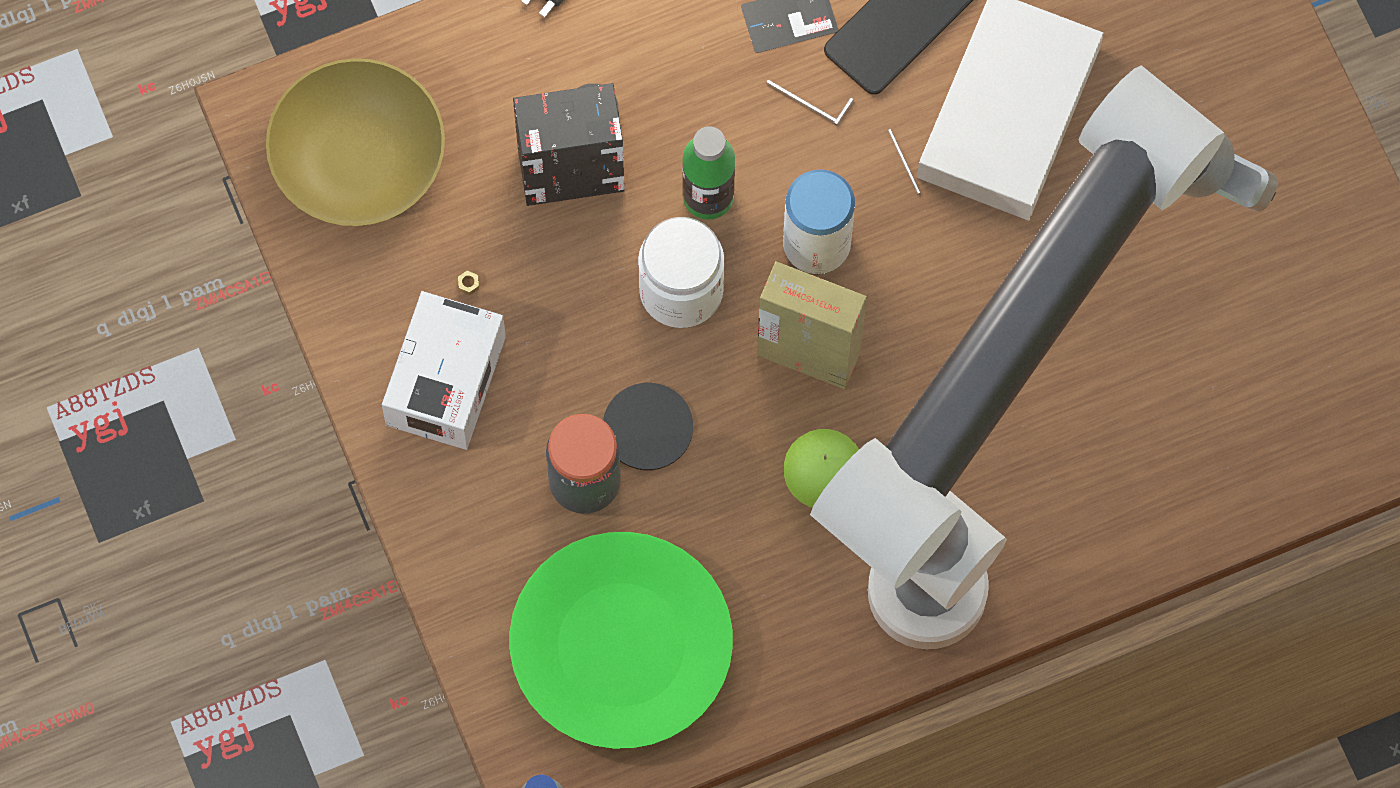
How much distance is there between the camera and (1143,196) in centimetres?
390.2

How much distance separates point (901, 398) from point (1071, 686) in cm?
42.8

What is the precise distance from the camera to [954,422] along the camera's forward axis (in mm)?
3802

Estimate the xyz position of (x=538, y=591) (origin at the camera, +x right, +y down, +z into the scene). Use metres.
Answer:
(-0.153, 0.187, 4.296)

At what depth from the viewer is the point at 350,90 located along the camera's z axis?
14.599 feet

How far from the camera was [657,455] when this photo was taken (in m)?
4.352

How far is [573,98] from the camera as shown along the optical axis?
4313 mm

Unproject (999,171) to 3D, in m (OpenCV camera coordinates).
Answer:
(0.290, -0.215, 4.399)

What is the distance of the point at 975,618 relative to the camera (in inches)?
168.34

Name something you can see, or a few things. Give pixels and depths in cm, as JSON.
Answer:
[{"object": "box", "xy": [810, 325], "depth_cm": 423.8}, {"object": "hex key", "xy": [811, 106], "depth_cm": 446.0}]

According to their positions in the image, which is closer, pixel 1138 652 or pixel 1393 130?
pixel 1138 652

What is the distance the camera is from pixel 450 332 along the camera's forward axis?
4.321m

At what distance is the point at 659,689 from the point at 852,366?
0.364m

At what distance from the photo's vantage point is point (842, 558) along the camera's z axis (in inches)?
170.33

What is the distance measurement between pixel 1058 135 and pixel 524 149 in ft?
1.726

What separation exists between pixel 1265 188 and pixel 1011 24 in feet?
1.585

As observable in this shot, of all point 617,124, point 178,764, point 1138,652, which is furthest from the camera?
point 178,764

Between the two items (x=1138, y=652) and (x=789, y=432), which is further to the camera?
(x=789, y=432)
